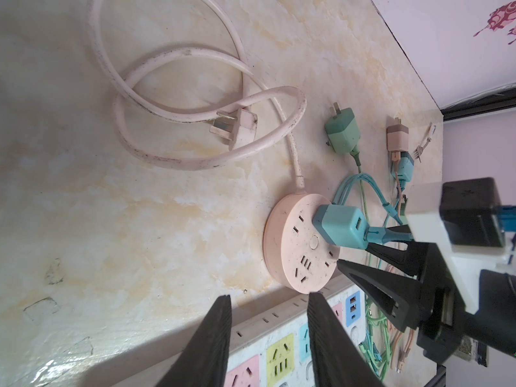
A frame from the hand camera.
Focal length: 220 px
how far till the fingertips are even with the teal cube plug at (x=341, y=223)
About 0.108m along the axis.
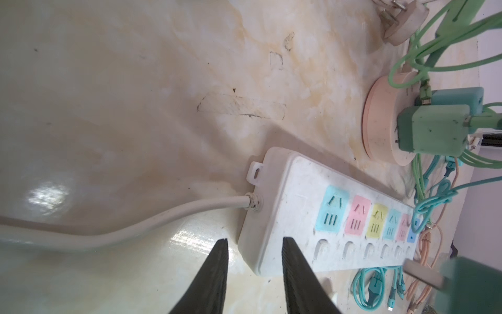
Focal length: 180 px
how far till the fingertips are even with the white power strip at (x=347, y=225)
About 0.048m along the axis.
